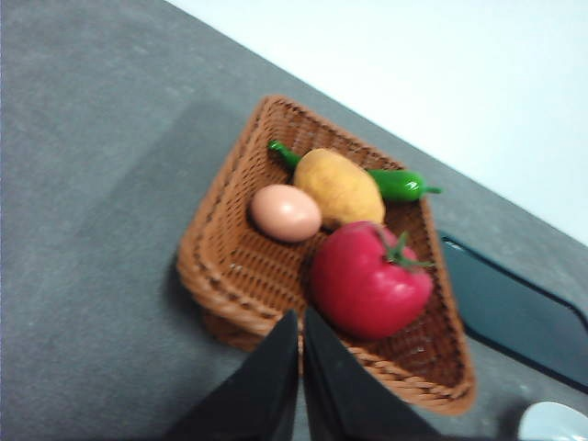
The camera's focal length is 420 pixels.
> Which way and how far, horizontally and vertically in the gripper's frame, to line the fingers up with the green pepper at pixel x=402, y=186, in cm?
Right 10 cm; down 4 cm
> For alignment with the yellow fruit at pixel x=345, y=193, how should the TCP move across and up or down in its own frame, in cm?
Right 4 cm; down 3 cm
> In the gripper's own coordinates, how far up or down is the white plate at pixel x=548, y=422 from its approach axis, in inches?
Down 9 in
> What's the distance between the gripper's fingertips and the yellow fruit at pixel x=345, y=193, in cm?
24 cm
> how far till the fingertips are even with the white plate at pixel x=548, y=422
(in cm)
17 cm
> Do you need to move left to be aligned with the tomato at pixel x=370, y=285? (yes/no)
No
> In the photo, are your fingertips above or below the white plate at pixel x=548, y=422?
Above
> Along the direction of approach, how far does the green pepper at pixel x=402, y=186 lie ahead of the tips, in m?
0.29 m
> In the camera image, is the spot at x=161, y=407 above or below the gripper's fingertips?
Below
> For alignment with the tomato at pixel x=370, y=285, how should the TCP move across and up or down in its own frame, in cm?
Right 4 cm; down 6 cm
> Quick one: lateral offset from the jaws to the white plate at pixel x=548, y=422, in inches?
Right 8 in
